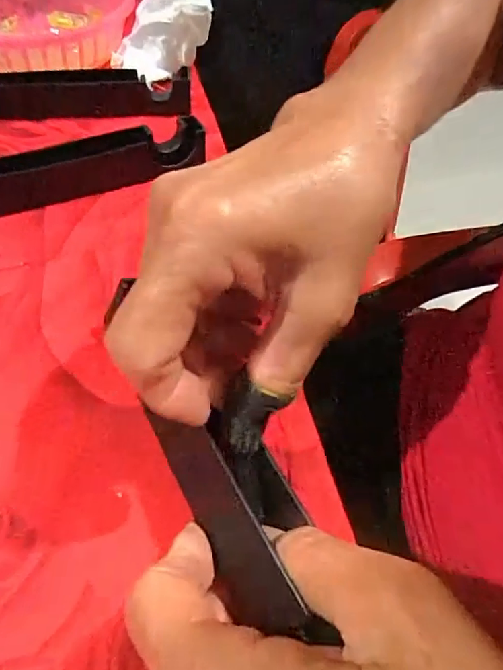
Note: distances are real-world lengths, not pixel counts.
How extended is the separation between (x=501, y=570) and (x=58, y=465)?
0.181 meters

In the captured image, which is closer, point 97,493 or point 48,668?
point 48,668

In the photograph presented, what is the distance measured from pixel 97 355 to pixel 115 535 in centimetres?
8.2

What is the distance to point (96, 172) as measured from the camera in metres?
0.309

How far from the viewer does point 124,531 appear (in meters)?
0.211

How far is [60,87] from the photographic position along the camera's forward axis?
1.138 feet

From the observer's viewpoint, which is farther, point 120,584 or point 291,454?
point 291,454

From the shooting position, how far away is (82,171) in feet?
0.999

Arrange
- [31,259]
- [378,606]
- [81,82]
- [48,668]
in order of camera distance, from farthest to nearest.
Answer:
[81,82] > [31,259] > [48,668] > [378,606]

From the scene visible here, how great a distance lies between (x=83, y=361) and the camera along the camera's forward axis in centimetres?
24.5

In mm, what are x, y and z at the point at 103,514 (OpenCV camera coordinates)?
(-61, 72, 213)

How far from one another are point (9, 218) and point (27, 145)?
0.077 metres

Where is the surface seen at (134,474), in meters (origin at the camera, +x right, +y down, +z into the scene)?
(-0.052, 0.059, 0.225)

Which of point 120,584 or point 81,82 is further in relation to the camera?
point 81,82

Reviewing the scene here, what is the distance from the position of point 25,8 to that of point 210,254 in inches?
19.35

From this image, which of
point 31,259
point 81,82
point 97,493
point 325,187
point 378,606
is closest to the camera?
point 378,606

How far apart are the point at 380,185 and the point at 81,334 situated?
0.531 ft

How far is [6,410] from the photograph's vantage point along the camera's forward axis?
228 mm

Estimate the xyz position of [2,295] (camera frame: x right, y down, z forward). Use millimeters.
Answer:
(-139, -22, 266)

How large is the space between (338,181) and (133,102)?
0.277m

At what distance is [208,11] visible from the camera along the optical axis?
370mm

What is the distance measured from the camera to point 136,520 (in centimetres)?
21.5

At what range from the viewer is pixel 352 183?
0.166m
